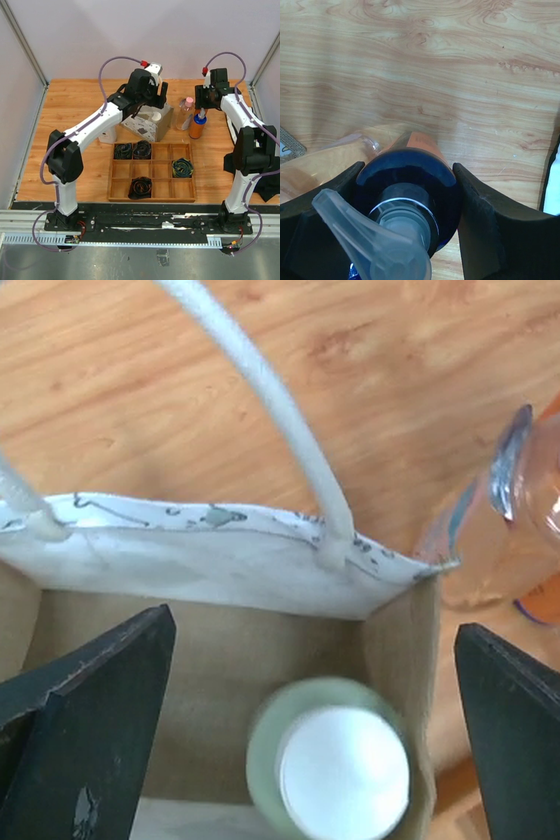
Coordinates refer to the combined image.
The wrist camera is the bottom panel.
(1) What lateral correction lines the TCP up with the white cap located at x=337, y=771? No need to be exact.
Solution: Right by 8 mm.
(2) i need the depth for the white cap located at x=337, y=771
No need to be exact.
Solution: Approximately 200 mm.
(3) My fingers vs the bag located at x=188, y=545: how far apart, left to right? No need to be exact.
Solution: Left by 59 mm.
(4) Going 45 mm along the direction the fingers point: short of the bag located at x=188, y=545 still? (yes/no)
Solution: Yes.
